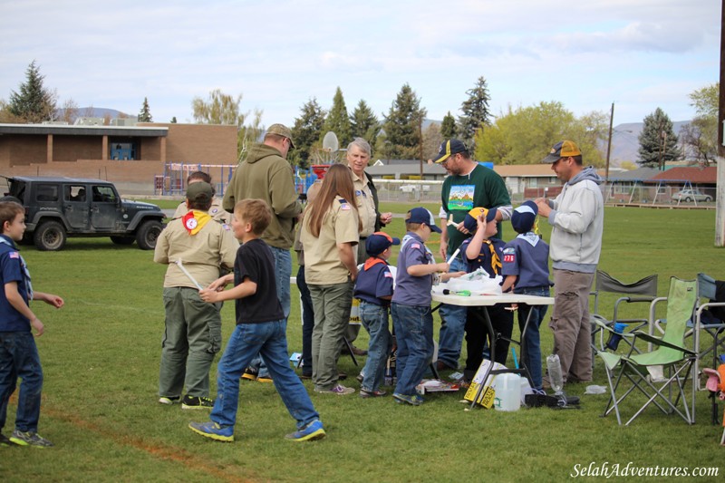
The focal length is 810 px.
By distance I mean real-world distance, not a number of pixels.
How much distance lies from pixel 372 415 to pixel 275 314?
52.1 inches

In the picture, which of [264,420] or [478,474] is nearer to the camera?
[478,474]

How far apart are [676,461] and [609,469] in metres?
0.49

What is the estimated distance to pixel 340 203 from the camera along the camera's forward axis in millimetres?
6938

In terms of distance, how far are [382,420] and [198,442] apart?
4.73ft

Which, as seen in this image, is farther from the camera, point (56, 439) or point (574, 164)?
point (574, 164)

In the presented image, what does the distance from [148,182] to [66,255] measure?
3988 centimetres

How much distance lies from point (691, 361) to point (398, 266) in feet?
7.92

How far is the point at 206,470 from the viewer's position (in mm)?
4992

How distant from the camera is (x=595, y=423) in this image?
6.09 meters

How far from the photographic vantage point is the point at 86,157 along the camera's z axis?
200 ft

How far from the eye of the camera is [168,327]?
658 cm

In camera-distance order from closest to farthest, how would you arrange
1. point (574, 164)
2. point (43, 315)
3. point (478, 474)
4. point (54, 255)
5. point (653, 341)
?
1. point (478, 474)
2. point (653, 341)
3. point (574, 164)
4. point (43, 315)
5. point (54, 255)

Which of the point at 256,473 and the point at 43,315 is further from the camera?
the point at 43,315

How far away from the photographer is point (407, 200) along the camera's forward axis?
5538 cm

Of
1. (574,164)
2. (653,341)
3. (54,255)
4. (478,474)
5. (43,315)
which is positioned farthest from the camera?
(54,255)

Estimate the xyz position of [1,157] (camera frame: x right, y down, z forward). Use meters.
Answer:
(-26.04, -6.08, 58.19)

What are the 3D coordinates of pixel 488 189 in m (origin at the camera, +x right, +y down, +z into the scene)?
(1.23, -0.50, 7.83)

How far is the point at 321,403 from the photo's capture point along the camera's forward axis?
673 centimetres

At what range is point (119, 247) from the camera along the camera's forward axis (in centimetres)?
2231

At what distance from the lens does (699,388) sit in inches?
269

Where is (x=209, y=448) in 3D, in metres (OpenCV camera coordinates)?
(-1.03, 1.39, 5.43)

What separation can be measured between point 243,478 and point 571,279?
361 cm
